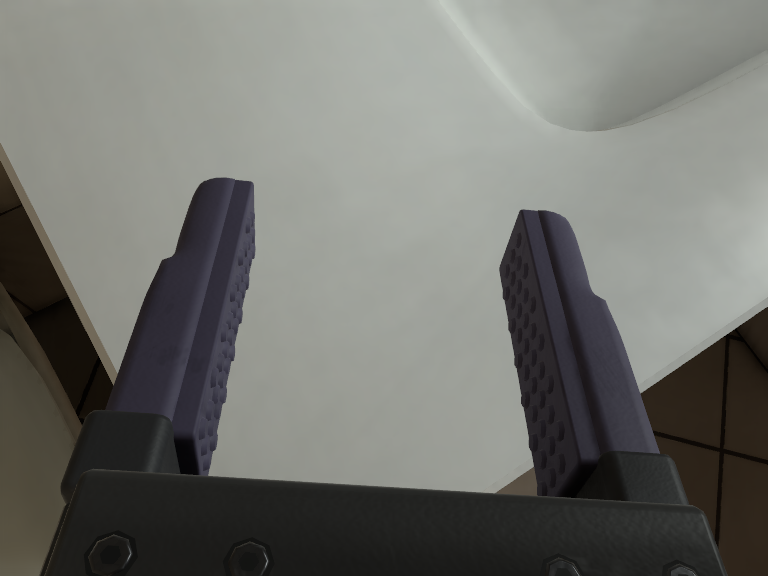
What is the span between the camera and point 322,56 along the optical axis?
9.57 inches

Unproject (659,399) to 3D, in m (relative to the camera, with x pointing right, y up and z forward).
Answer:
(0.455, -0.184, 1.071)

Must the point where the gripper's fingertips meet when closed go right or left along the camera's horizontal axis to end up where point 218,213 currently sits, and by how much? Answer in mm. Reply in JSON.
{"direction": "left", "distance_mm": 29}

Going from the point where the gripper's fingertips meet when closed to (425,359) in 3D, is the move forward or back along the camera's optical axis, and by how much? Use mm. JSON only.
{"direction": "forward", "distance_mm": 80}

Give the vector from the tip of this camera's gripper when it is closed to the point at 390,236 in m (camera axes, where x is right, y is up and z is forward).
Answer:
(0.002, 0.005, 0.093)

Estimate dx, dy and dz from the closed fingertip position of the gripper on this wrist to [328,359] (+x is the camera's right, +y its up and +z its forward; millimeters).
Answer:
(-18, -35, 77)

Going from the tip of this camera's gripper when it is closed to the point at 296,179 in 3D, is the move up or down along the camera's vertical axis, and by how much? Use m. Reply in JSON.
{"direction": "up", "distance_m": 0.025}

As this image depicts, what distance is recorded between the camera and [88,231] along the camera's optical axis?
211mm

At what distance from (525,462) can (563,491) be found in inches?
4.49

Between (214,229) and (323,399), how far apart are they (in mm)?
103

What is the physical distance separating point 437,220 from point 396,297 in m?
0.03

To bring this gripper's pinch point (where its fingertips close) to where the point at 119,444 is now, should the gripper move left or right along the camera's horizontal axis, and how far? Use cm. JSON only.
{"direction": "left", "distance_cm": 3.2}

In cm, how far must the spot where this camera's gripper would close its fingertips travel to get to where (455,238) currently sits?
9.9

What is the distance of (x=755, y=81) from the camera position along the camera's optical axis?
0.27 meters

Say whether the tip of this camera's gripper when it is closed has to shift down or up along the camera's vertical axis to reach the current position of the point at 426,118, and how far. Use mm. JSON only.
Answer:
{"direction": "up", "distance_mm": 50}

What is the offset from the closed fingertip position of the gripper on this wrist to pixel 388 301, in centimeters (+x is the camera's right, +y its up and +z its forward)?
(0.1, -1.7, 8.5)

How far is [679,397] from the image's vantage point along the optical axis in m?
1.08

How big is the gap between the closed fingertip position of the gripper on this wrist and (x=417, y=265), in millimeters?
91

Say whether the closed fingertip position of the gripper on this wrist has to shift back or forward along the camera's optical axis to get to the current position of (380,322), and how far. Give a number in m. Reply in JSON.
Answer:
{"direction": "forward", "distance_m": 0.083}

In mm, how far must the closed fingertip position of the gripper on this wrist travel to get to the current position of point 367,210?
96
